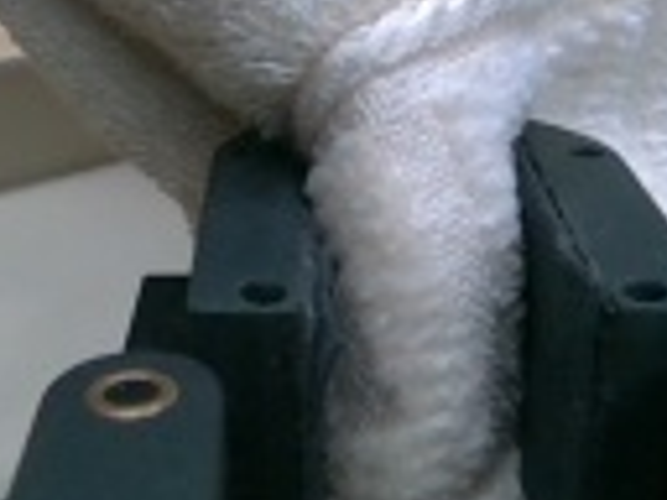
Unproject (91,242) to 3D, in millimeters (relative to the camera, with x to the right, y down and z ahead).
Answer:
(-79, -3, 367)

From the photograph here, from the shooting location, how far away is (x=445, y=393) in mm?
91

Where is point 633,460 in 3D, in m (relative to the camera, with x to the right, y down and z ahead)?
(0.021, 0.014, 0.081)

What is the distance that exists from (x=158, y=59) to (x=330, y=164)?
23 mm

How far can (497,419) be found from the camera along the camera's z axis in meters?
0.093

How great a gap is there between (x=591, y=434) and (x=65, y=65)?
63mm

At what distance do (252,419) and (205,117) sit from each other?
39 mm

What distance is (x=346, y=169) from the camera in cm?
9.2

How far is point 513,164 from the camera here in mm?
98

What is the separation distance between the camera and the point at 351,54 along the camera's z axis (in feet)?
0.300

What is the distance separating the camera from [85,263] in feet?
1.183

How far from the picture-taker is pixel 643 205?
89 millimetres

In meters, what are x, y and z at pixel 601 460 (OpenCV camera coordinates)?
(0.019, 0.014, 0.081)

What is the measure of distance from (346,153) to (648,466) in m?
0.033

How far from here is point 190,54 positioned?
9.5 cm

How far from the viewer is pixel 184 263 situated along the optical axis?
0.368 metres
